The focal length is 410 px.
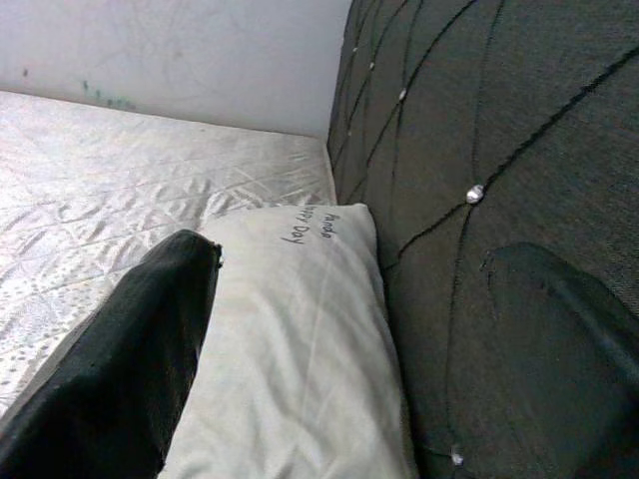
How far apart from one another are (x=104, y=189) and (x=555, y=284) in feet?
3.279

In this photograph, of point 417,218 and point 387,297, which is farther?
point 387,297

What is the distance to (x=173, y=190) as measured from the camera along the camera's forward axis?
0.962 meters

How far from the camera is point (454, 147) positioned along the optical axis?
1.324 feet

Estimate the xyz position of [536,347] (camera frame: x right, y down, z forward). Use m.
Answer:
(0.043, 0.023, 0.081)

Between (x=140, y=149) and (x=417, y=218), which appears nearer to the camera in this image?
(x=417, y=218)

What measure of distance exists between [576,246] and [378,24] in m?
0.720

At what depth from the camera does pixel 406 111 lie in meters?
0.563

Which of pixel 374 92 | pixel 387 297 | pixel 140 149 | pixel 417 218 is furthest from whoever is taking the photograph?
pixel 140 149

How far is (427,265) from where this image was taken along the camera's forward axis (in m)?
0.436

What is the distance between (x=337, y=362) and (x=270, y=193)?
69.9 cm

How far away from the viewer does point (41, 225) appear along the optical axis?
0.768 m

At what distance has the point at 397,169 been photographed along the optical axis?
1.892 ft

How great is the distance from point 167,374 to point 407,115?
54.4cm

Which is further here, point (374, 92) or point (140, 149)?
point (140, 149)

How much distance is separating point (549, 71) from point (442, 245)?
18.1cm

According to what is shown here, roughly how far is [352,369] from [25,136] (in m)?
1.138

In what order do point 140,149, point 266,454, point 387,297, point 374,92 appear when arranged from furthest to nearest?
point 140,149 > point 374,92 > point 387,297 > point 266,454

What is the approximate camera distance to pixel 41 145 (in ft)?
3.438

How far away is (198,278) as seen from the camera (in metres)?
0.084

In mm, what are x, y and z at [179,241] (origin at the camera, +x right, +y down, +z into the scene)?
(-30, 2, 86)

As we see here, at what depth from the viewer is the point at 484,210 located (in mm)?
336

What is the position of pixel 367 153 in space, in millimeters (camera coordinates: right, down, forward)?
(90, -154, 769)
